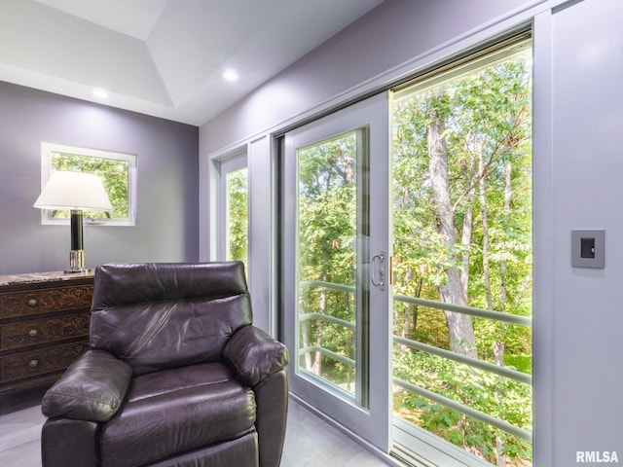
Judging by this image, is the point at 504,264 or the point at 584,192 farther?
the point at 504,264

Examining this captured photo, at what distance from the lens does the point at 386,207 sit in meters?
1.64

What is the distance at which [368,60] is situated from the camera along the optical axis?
1.70 metres

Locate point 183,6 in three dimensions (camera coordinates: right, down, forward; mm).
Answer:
(-884, -1570, 2049)

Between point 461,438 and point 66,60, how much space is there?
173 inches

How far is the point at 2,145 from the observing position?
2443 millimetres

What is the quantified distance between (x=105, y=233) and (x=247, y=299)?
1.91 meters

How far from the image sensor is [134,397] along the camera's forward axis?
1.33 m

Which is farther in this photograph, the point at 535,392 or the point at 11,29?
the point at 11,29

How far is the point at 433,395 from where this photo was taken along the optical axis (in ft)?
6.64

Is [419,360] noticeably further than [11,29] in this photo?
Yes

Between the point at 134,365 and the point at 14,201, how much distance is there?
2.03 meters

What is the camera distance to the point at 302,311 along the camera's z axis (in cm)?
227

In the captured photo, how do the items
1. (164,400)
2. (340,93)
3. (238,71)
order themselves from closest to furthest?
(164,400) → (340,93) → (238,71)

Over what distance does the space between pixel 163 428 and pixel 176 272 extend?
936 mm

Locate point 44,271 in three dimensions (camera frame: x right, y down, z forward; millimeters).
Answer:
(-2363, 340, 2623)

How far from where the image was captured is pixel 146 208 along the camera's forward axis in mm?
3201

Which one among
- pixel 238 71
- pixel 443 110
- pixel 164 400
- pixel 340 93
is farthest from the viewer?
pixel 443 110

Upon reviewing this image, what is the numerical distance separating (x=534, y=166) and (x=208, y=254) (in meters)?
3.06

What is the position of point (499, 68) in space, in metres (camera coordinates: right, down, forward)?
(1.56, -1.36, 2.45)

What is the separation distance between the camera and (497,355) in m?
2.63

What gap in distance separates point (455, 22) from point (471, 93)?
1.44m

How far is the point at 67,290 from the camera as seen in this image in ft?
7.48
